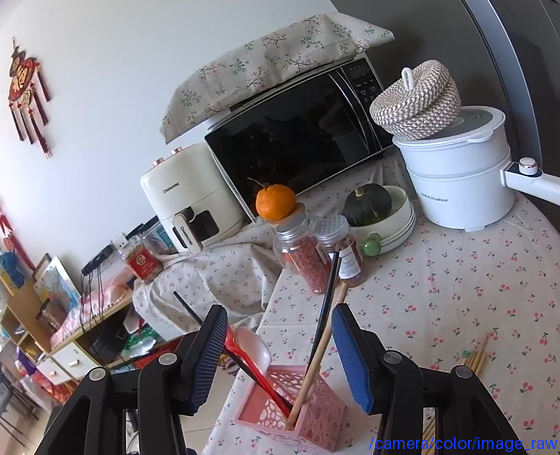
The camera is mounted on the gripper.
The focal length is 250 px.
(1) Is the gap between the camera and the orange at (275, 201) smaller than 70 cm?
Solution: Yes
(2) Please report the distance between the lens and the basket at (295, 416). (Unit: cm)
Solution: 18.0 cm
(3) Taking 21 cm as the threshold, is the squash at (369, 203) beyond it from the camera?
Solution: Yes
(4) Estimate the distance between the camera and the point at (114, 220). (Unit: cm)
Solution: 91.5 cm
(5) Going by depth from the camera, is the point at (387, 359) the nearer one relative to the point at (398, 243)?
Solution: Yes
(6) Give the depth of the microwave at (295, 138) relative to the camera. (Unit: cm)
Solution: 57.0 cm
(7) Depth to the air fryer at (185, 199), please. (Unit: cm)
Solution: 64.8 cm
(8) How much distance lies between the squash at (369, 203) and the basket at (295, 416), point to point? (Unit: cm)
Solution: 37.1 cm
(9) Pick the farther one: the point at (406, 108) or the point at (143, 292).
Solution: The point at (143, 292)
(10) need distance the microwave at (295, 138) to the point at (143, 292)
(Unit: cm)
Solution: 64.8 cm
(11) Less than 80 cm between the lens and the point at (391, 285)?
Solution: Yes
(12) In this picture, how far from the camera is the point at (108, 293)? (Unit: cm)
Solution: 79.6 cm
